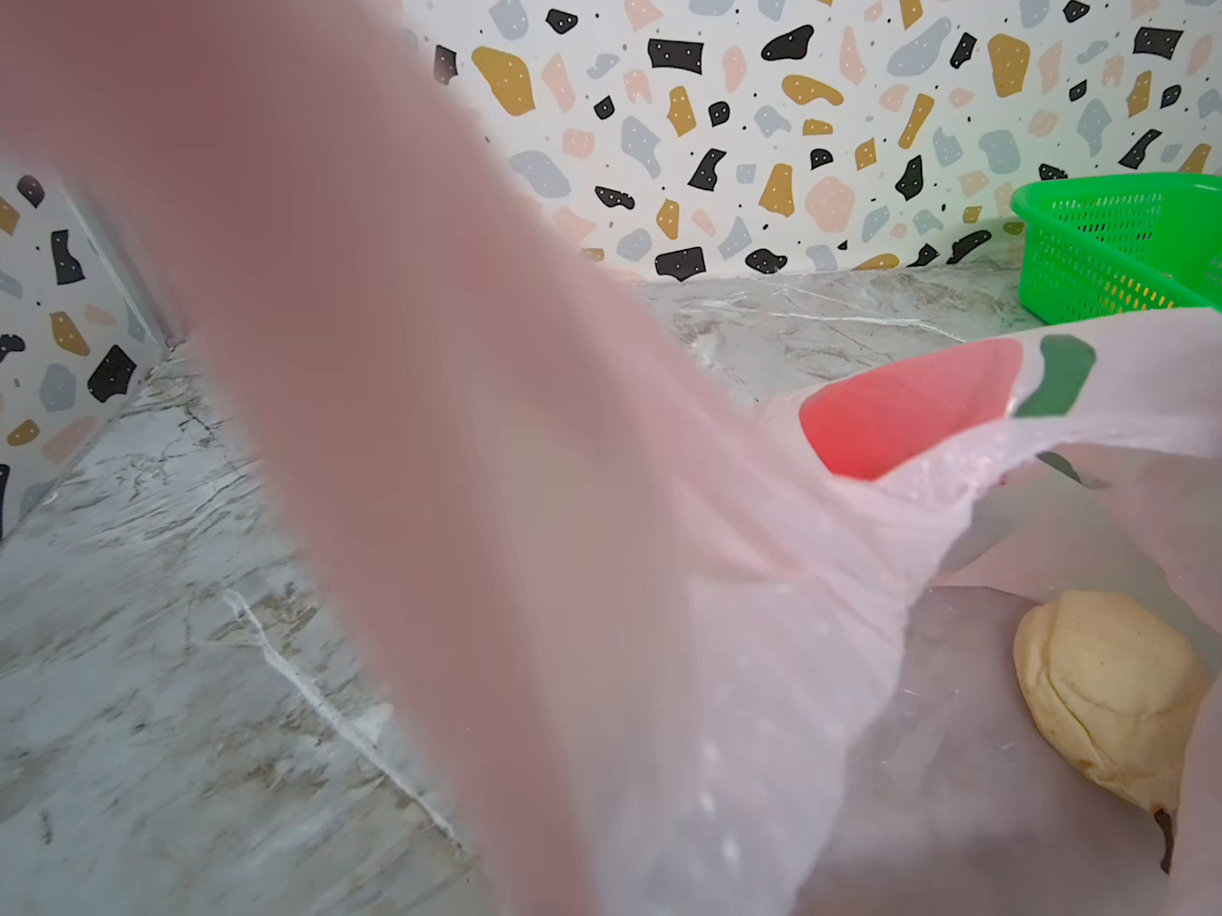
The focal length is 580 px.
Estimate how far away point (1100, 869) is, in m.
0.24
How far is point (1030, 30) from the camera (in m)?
0.58
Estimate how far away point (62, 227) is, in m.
0.50
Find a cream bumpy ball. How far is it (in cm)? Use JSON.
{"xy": [1112, 678], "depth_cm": 24.3}
